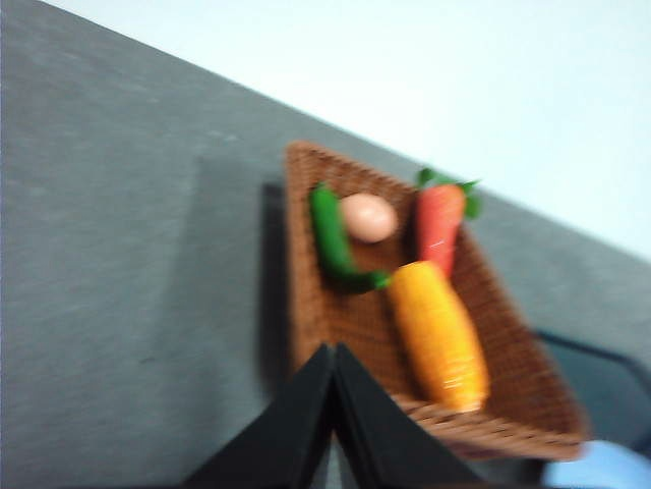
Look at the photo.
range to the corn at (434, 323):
33 cm
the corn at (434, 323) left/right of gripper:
right
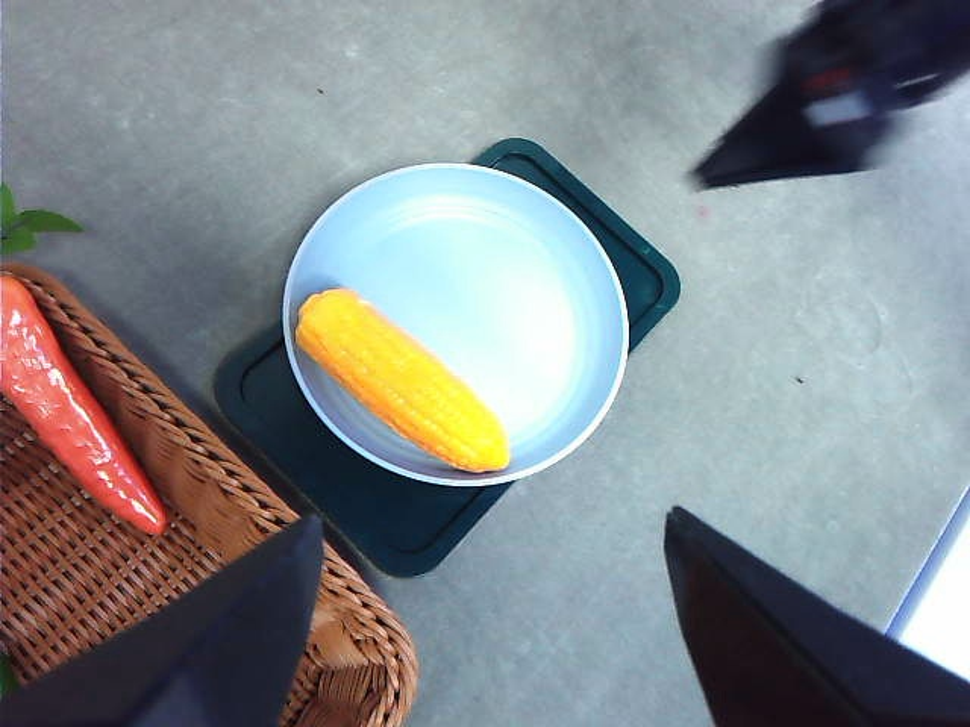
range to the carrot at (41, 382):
32 cm
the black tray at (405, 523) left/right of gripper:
left
